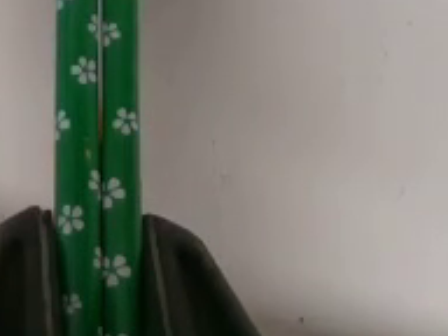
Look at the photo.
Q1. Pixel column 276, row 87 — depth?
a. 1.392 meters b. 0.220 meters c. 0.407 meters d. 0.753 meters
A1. c. 0.407 meters

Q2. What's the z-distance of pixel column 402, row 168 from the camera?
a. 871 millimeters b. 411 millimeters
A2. b. 411 millimeters

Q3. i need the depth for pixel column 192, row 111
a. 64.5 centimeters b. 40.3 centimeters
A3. b. 40.3 centimeters

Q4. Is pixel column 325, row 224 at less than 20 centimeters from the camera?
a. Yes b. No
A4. b. No

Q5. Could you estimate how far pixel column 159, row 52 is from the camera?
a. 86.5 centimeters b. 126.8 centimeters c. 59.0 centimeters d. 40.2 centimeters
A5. d. 40.2 centimeters

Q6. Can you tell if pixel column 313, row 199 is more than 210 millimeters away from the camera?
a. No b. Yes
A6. b. Yes

